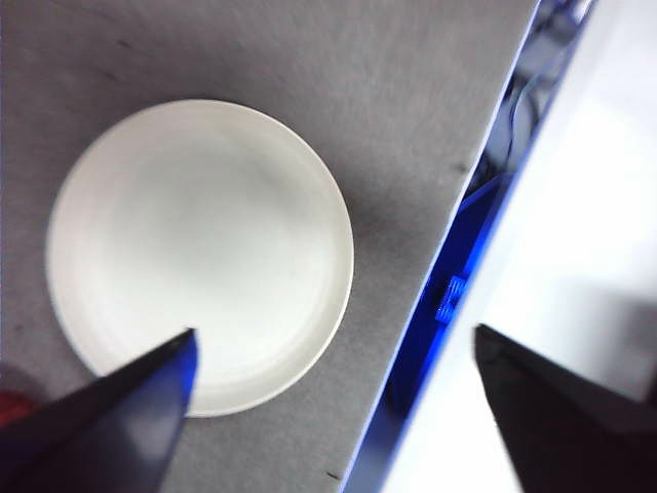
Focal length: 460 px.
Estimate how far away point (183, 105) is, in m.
0.294
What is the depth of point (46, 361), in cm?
33.3
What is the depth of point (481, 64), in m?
0.291
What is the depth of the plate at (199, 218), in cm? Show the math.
Actual size ≈ 20.0 cm
Edges: (60, 191), (342, 315)
Size in the image = √((342 − 60)² + (315 − 191)²) = 308 px
Distance = focal length × actual size ÷ size in the image = 460 × 20.0 ÷ 308 = 29.9 cm
